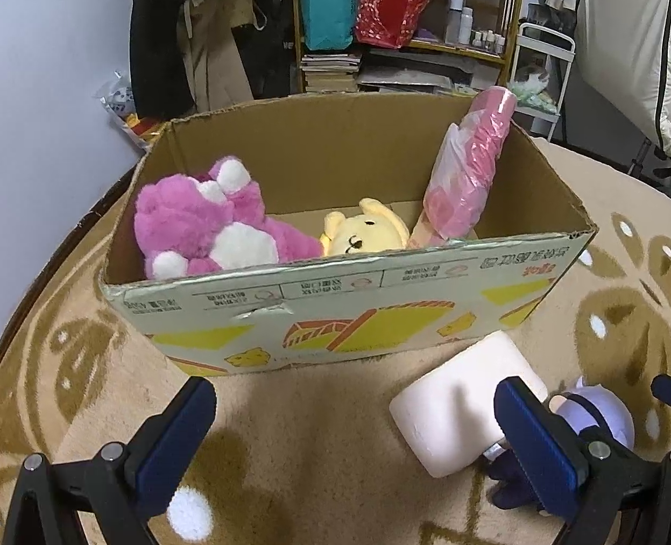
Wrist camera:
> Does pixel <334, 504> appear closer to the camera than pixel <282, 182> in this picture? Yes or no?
yes
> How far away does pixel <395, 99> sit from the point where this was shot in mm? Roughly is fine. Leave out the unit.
208
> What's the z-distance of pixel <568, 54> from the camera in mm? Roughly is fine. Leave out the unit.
645
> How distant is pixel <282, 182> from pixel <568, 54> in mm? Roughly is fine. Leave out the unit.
1015
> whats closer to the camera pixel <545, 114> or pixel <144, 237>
pixel <144, 237>
